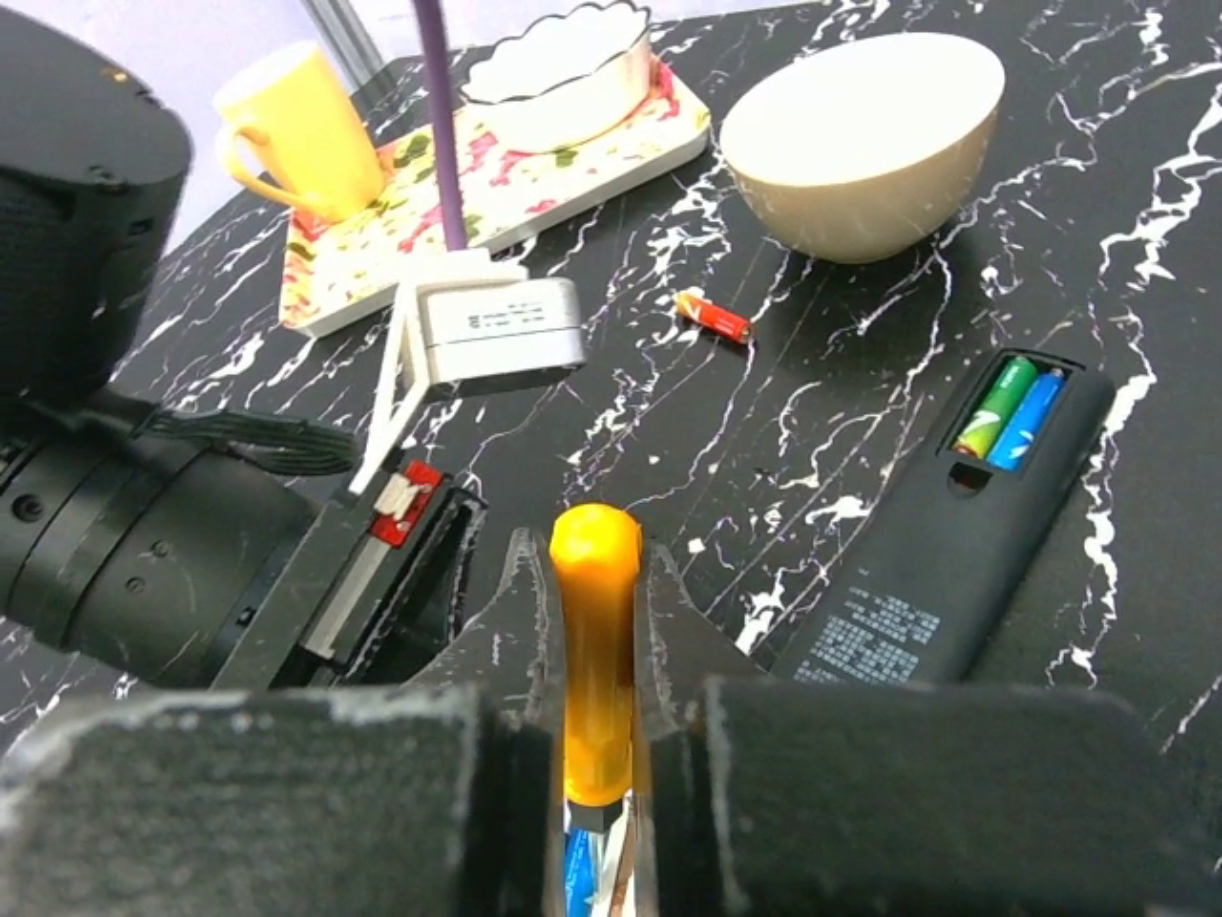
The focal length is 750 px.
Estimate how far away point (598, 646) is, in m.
0.126
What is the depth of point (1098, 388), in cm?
24.5
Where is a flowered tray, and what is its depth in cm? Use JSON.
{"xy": [340, 266], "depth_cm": 51.3}
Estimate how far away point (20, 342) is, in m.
0.132
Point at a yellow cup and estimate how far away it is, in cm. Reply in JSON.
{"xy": [287, 104], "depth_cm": 49.0}
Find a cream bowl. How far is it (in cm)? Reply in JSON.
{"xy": [854, 151], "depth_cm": 34.7}
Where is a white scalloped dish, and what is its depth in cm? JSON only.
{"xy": [569, 86], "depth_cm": 46.4}
